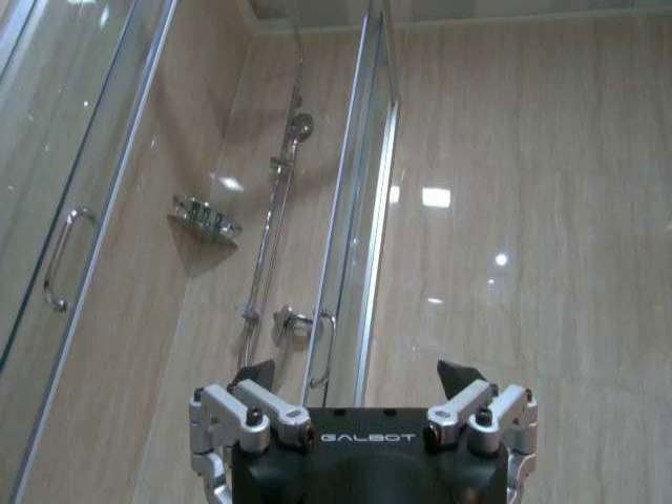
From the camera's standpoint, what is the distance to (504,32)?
5.178 ft

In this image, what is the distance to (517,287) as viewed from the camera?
127.1 cm

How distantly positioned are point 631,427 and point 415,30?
1.497 meters

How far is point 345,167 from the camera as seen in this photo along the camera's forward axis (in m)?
1.014

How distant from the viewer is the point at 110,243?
1.165 m

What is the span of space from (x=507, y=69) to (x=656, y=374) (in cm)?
104.3

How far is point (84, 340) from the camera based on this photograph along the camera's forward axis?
1127mm

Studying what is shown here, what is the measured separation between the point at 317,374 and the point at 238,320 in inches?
25.99

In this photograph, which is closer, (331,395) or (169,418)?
(331,395)

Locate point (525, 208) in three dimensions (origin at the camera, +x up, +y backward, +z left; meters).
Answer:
(0.142, -1.342, -0.729)

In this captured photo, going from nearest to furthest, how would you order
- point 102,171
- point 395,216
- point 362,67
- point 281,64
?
point 102,171, point 362,67, point 395,216, point 281,64

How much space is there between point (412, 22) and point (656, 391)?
4.867 feet

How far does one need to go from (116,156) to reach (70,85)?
0.463 metres

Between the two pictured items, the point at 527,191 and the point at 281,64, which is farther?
the point at 281,64

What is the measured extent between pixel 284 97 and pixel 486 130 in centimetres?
99.3

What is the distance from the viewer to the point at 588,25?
1.492 m

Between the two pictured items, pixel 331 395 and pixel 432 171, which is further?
pixel 432 171

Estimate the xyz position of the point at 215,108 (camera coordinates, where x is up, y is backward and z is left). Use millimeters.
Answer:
(551, -1688, 622)

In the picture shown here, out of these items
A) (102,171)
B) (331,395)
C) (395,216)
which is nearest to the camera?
(102,171)

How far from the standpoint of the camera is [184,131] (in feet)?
4.918

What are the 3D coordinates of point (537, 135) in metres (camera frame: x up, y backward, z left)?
(0.374, -1.409, -0.814)

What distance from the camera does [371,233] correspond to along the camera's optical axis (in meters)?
1.377

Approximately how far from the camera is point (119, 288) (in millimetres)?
1237
